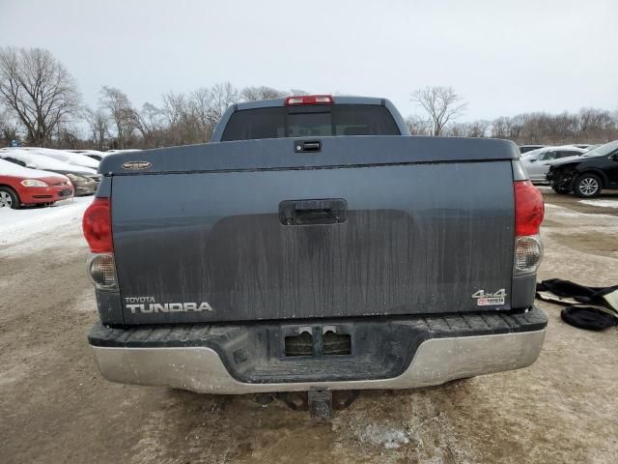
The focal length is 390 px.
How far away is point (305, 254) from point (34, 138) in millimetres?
74411

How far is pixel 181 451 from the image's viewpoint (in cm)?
224

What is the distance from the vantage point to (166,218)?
1.82 m

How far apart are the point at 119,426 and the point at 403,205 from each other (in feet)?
7.27

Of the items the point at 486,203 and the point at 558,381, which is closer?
the point at 486,203

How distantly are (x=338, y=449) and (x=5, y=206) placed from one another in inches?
514

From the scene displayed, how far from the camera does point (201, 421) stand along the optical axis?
2.48 m

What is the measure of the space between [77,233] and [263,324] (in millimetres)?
8575

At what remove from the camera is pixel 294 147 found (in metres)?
1.84

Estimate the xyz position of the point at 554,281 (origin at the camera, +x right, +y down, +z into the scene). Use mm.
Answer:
(2850, 577, 4574)

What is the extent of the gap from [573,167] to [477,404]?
43.0ft

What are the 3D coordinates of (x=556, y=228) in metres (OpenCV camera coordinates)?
(5.13, -0.07, 8.16)

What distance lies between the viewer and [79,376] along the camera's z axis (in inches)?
123

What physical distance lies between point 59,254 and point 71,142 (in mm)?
67499

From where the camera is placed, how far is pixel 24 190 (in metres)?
11.3

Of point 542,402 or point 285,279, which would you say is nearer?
point 285,279

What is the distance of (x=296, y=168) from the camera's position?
1.83m

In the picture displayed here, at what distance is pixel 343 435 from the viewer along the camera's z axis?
7.57 ft

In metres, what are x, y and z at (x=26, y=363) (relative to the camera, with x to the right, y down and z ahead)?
(-2.39, 1.12, 3.34)

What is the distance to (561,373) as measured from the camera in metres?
2.93

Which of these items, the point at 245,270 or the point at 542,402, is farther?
the point at 542,402
